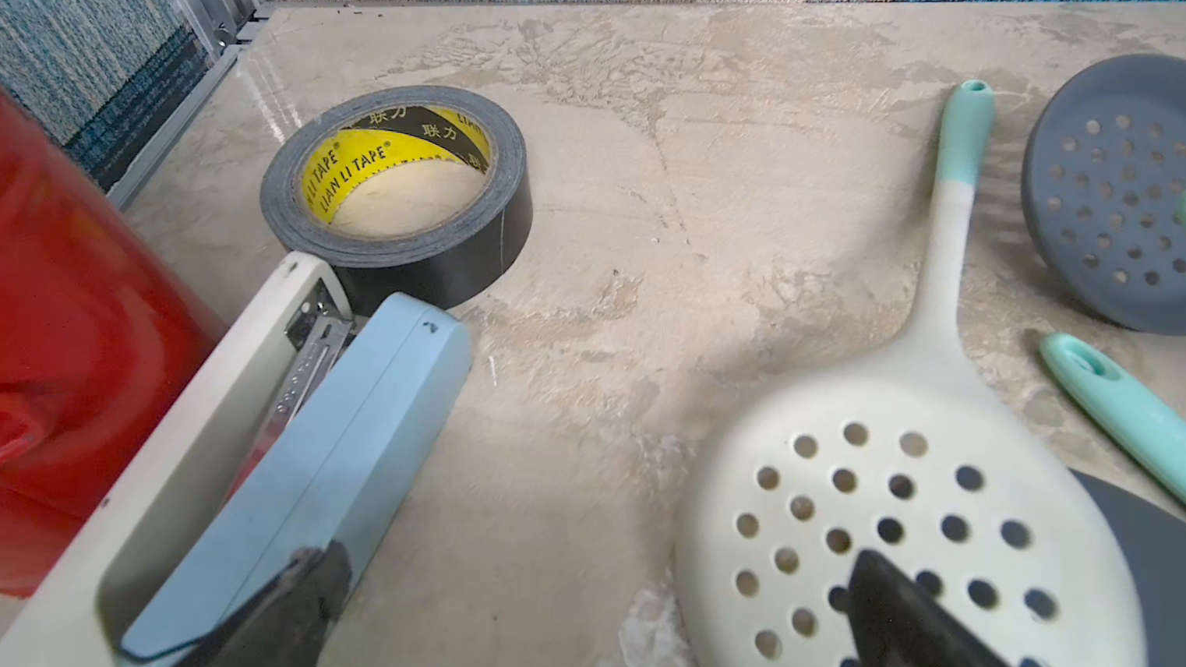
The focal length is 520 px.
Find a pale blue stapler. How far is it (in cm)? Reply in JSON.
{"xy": [322, 453], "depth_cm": 13.6}
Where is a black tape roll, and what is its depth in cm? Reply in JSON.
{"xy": [396, 186], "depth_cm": 24.5}
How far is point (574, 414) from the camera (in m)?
0.18
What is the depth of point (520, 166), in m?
0.21
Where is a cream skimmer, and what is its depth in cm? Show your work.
Pixel: (880, 517)
Opposite edges: (677, 527), (1024, 425)
Apparent size = sqrt((1024 - 677)**2 + (527 - 425)**2) = 362 px
Real size ~ 8.9 cm
Distance = focal length * real size / apparent size = 520 * 8.9 / 362 = 12.8 cm
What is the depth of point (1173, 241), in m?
0.19
